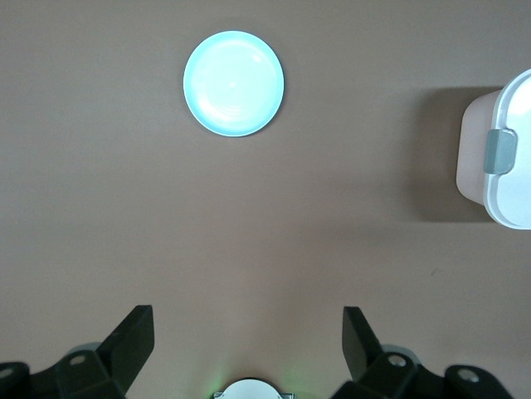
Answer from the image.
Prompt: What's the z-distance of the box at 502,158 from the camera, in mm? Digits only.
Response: 464

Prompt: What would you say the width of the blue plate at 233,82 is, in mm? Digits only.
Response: 185

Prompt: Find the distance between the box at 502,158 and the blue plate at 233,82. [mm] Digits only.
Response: 455

